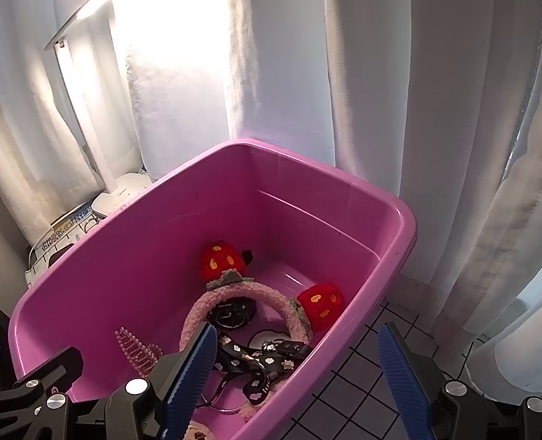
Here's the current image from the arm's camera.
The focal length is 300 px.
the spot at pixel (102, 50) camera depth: 20 inches.
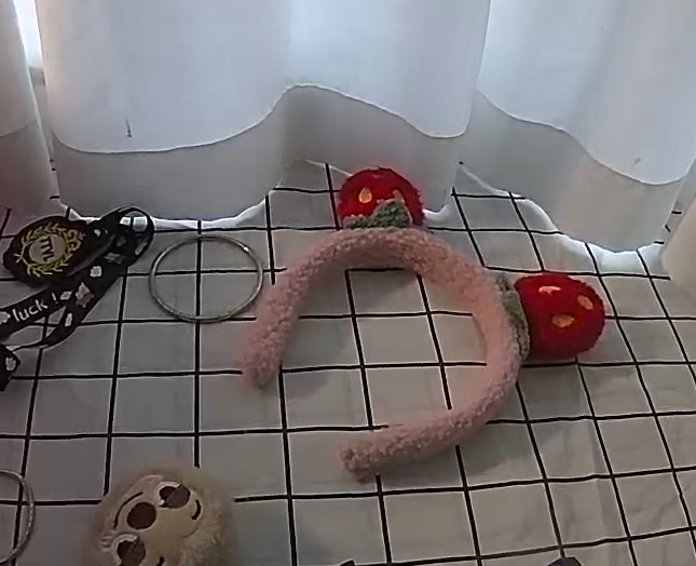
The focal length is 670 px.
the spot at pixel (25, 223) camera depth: 17 inches.
